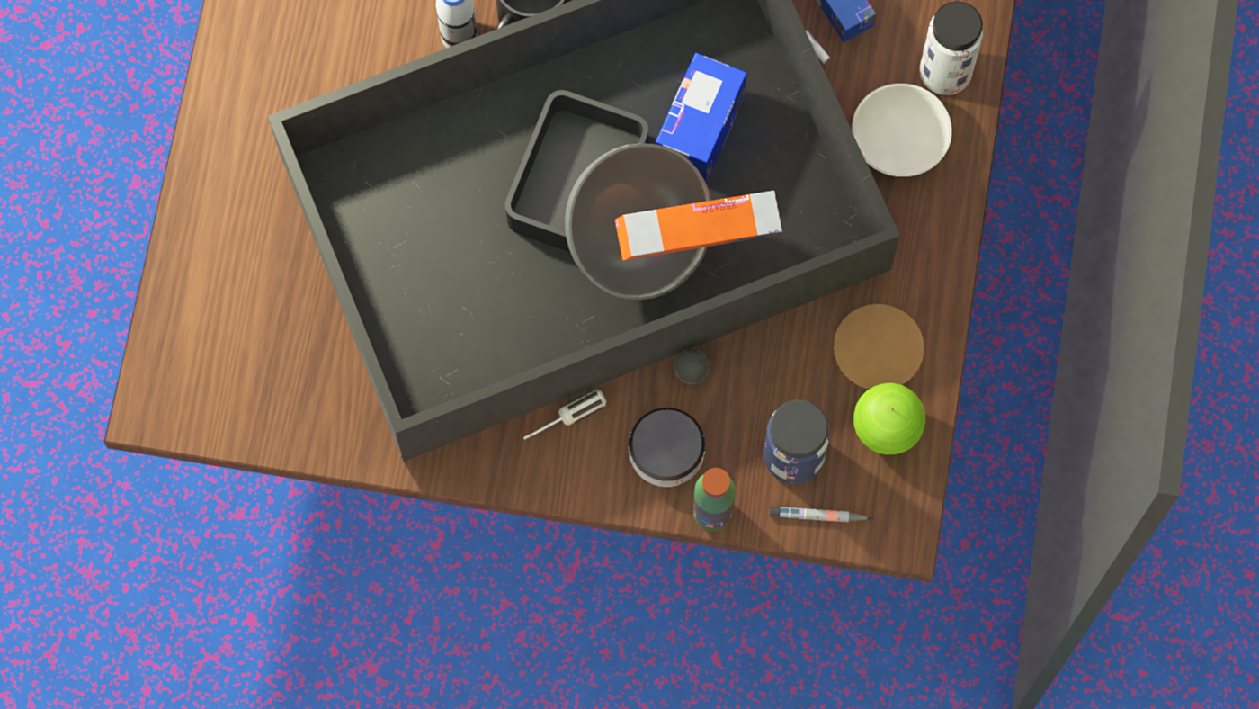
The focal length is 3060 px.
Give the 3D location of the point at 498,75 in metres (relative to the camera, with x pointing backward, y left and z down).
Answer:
(-3.567, 0.152, -0.325)

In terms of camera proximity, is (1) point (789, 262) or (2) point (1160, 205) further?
(1) point (789, 262)

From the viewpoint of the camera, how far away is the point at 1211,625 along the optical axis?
4068mm

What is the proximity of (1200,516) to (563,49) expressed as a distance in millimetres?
1153

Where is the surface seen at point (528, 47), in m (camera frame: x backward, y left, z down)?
(-3.525, 0.116, -0.354)

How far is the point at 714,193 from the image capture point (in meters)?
3.54

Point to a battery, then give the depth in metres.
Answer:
(818,49), 3.582 metres

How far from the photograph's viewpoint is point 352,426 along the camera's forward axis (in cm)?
345.9

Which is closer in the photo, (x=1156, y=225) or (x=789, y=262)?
(x=1156, y=225)

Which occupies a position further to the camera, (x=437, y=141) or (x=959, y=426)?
(x=959, y=426)

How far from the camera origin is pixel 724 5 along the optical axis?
3607mm

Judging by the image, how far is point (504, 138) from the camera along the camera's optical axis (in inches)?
140.09

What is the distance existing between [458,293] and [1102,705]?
1114mm

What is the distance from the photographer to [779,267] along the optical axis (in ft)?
11.52

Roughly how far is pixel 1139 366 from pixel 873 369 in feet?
1.21

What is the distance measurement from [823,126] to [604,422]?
0.42 metres

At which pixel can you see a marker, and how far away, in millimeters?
[815,515], 3417 millimeters

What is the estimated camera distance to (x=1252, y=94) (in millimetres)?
4290

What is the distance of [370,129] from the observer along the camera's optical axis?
356.2 cm
